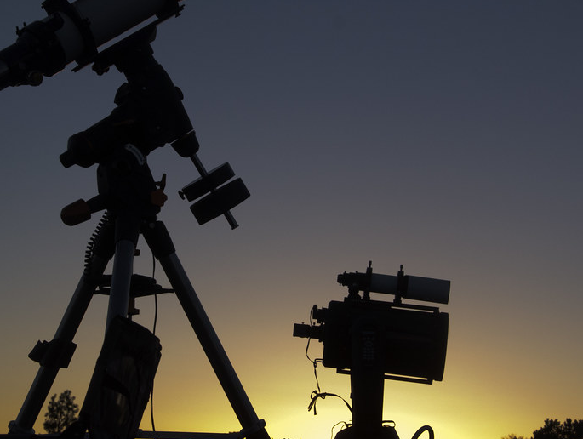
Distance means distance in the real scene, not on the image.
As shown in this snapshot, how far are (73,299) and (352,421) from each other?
7.43 ft

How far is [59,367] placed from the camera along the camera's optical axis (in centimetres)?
535

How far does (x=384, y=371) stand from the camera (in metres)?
5.58

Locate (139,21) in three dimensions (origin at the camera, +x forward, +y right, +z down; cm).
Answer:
(594, -125, -162)

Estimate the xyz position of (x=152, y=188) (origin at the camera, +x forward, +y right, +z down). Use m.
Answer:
(5.51, -1.05, -0.23)

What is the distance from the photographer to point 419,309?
5.97 metres

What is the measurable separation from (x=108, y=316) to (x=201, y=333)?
3.10 ft

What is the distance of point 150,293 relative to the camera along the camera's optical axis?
550 cm

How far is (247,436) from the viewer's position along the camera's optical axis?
552 cm

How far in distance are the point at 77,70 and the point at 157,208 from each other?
135cm

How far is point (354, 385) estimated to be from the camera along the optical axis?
550 cm

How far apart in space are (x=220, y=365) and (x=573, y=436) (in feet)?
122

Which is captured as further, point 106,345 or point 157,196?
point 157,196

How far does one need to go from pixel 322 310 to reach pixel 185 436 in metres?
1.45

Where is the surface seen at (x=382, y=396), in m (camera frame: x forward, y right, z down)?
(5.50, 0.67, 1.30)

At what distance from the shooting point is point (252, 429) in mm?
5532

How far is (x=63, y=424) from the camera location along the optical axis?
33.8 ft

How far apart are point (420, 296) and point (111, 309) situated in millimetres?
2564

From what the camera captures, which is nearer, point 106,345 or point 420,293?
point 106,345

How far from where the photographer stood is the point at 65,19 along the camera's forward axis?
5.53 m

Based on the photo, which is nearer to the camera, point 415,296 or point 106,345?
point 106,345
